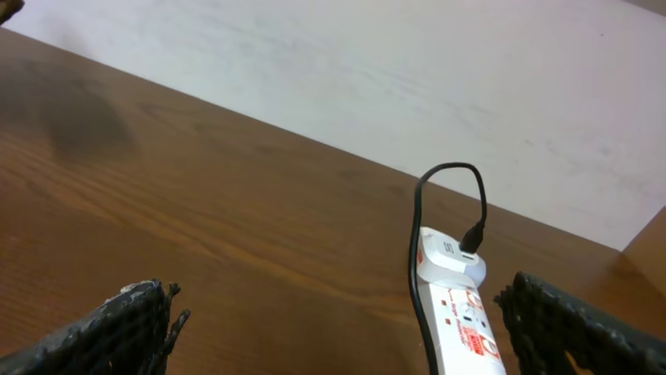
Please tell me the depth of point [122, 198] as seen from the camera. Report lengths in centimeters. Round it.
Answer: 35 cm.
Please tell me the depth of point [389, 155] as seen from the camera. Report lengths in centimeters. Round it.
Answer: 62 cm.
Please tell me the depth of point [552, 28] as seen from the camera. Report lengths in centimeters. Round it.
Answer: 49 cm.
Please tell me the depth of point [395, 231] as seen from the camera. Report lengths in centimeters. Round it.
Answer: 44 cm.
Please tell me the depth of point [599, 222] as seen from the camera. Report lengths in centimeters. Round it.
Answer: 63 cm.
